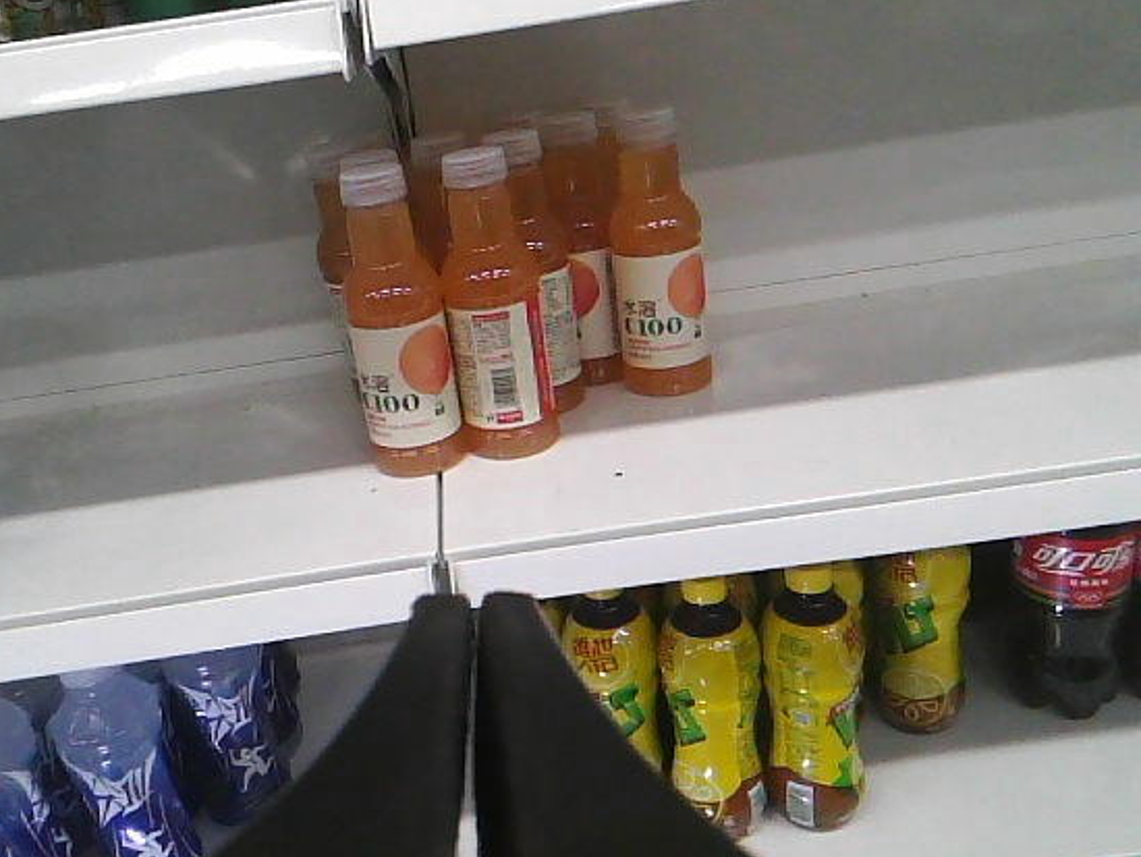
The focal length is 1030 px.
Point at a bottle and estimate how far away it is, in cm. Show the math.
Position in the image: (654, 220)
Edge pixels: (645, 110), (668, 395)
Size in the image = sqrt((668 - 645)^2 + (395 - 110)^2) = 286 px
True size ≈ 19.6 cm
Depth = focal length * true size / size in the image = 1030 * 19.6 / 286 = 70.6 cm
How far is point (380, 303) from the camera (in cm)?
63.0
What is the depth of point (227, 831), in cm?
80.7
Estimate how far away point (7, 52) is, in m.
0.451
